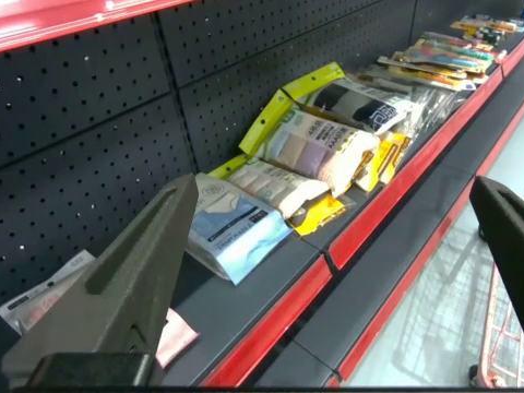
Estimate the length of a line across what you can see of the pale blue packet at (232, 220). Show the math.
Physical span ~ 12.7 cm
Opposite edges: (206, 265), (248, 195)
Span in the image = sqrt((248 - 206)**2 + (265 - 195)**2) = 82 px
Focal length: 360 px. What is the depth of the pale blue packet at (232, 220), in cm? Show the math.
Distance from the camera = focal length * physical span / span in the image = 360 * 12.7 / 82 = 55.8 cm
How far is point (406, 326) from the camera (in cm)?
98.9
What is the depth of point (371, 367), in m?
0.912
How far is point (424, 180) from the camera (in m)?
1.219
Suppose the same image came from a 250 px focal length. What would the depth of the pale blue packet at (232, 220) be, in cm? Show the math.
Distance from the camera = focal length * physical span / span in the image = 250 * 12.7 / 82 = 38.7 cm
